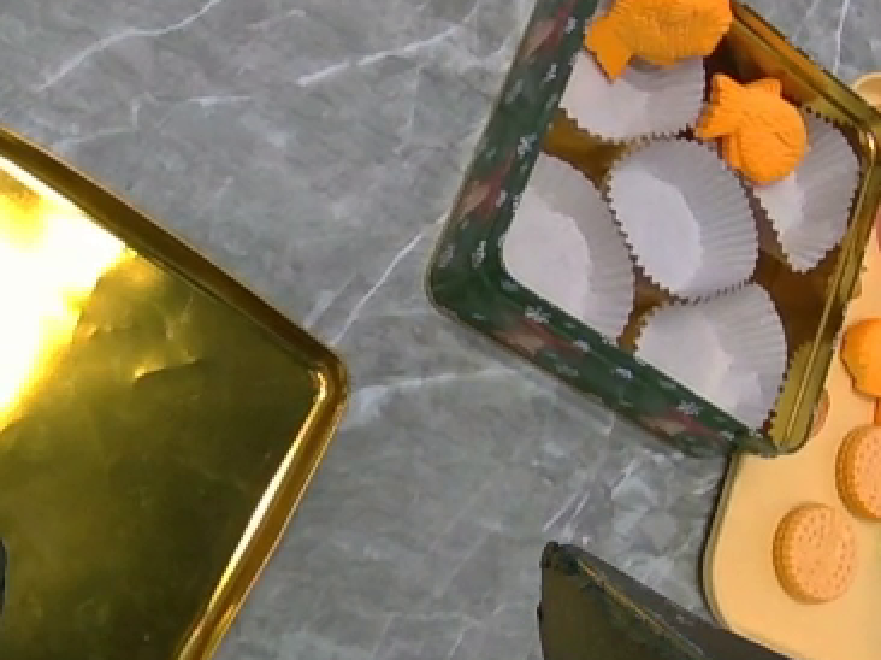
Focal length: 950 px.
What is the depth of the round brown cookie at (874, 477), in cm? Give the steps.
Actual span ≈ 4.6 cm
Endpoints: (874, 427), (874, 519)
Span in the image = 519 - 427 = 92 px
Distance from the camera = focal length × actual span / span in the image = 950 × 4.6 / 92 = 47.5 cm
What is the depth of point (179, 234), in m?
0.34
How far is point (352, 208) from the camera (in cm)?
38.4
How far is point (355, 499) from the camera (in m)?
0.38
